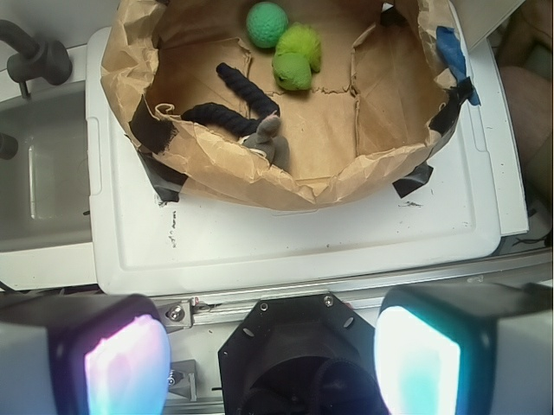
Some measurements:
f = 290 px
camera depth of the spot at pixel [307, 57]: 26.4 cm
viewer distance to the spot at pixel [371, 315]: 27.6 cm
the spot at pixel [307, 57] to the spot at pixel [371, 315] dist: 25.6 cm
